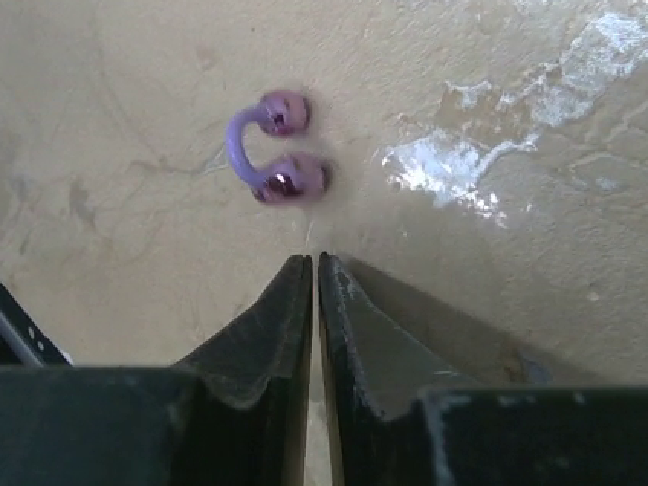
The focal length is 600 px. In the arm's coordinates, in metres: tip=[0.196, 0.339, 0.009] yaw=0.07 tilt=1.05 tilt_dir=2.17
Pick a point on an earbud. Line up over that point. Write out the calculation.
Earbud: at (297, 179)
Going straight down, the gripper lands at: (315, 269)
Gap right in the picture: about -0.003 m
Gap up in the picture: about 0.022 m
Picture right, in the arm's axes = (cos(yaw), sin(yaw)) = (cos(0.07), sin(0.07)) = (0.998, 0.070)
Picture up, in the arm's axes = (-sin(yaw), cos(yaw)) = (-0.070, 0.998)
Move = gap right * picture right + gap up * picture up = -0.003 * (0.998, 0.070) + 0.022 * (-0.070, 0.998) = (-0.005, 0.022) m
New position = tip + move = (0.196, 0.339) + (-0.005, 0.022) = (0.191, 0.361) m
Distance to move = sqrt((-0.005)^2 + 0.022^2) = 0.023 m
Lined up before moving (within 0.02 m)? 0.023 >= 0.02, so no
